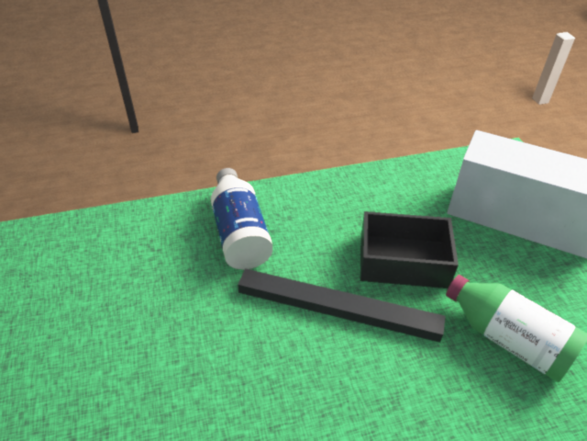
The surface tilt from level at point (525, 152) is 0°.
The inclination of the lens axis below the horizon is 45°.
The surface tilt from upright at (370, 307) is 90°.
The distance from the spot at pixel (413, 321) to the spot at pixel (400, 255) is 11.1 cm.
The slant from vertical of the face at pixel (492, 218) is 0°.
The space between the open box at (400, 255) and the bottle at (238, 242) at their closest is 11.3 cm.
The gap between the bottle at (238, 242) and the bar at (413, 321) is 1.1 cm.
